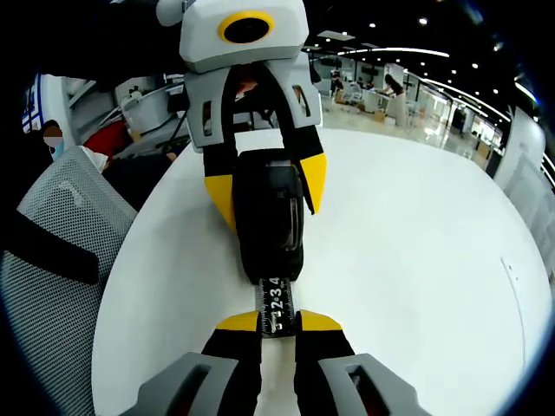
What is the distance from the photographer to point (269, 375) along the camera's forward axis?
95mm

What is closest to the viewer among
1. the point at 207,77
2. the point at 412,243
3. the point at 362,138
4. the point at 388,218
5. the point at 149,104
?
the point at 207,77

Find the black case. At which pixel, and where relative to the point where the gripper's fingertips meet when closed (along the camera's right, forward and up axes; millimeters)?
(271, 217), offset (-9, -15, 64)

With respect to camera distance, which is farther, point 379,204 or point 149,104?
point 149,104

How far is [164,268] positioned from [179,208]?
0.09 meters

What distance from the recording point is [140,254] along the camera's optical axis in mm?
167

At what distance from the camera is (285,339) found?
0.11m

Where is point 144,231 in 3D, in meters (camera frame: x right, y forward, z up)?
(-0.176, 0.191, -0.013)

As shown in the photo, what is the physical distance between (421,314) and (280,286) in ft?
0.44

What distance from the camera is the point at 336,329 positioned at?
7.7 centimetres

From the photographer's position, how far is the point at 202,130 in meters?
0.11

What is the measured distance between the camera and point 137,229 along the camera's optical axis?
0.639ft

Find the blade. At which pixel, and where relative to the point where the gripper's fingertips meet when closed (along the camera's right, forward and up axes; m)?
(277, 294), offset (-0.006, 0.000, 0.009)

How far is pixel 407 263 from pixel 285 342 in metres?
0.14

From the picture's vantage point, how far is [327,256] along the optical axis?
0.16 metres

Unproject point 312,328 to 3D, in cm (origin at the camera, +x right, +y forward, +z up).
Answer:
(1.6, 8.0, -5.3)

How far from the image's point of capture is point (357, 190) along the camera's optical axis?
0.23 metres

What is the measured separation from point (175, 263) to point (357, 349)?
18.1cm

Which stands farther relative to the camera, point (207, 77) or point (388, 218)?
point (388, 218)
